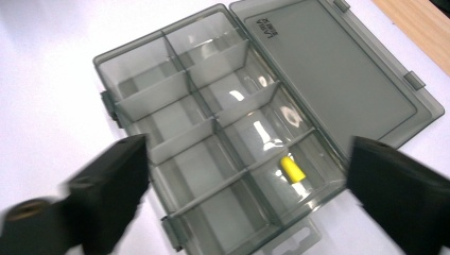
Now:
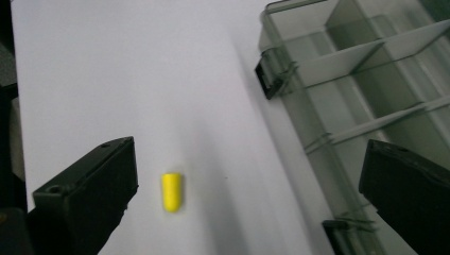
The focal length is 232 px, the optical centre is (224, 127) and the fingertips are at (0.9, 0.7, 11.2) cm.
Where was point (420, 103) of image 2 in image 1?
[214, 114]
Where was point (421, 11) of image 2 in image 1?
[235, 34]
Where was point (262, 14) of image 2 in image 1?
[94, 66]
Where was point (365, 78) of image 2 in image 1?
[196, 96]
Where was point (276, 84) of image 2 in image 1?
[116, 118]
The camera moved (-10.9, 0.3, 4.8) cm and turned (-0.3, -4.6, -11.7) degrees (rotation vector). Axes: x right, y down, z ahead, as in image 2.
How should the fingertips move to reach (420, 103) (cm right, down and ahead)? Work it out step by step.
In image 1: (214, 114)
Lens distortion: small
With the camera's turn undone = (214, 114) rotated by (0.3, 4.6, 11.7) degrees = (235, 113)
Disparity in x = 235 - 420 = -185 px
Pixels from centre = 235 - 224 = 11 px
Depth = (focal length * move right - pixels from centre * move ahead) / disparity = (232 * (-10.9) - 11 * 4.8) / (-185) = (-2528.8 - 52.8) / (-185) = -2581.6 / (-185) = 14.0 cm
Right of the camera: about 12.0 cm
Down from the camera: about -1.4 cm
Offset = (right, down, depth) - fingertips = (12.0, -1.4, 14.0) - (0.9, 0.7, 11.2) = (11.1, -2.1, 2.8) cm
If I closed now, would that point be between the fingertips? no
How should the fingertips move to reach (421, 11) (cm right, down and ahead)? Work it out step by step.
In image 1: (235, 34)
Lens distortion: small
With the camera's turn undone = (235, 34) rotated by (0.3, 4.6, 11.7) degrees = (273, 38)
Disparity in x = 273 - 421 = -148 px
Pixels from centre = 273 - 224 = 49 px
Depth = (focal length * move right - pixels from centre * move ahead) / disparity = (232 * (-10.9) - 49 * 4.8) / (-148) = (-2528.8 - 235.2) / (-148) = -2764 / (-148) = 18.7 cm
Right of the camera: about 16.1 cm
Down from the camera: about -9.5 cm
Offset = (right, down, depth) - fingertips = (16.1, -9.5, 18.7) - (0.9, 0.7, 11.2) = (15.2, -10.2, 7.5) cm
If I closed now, would that point be between the fingertips? no
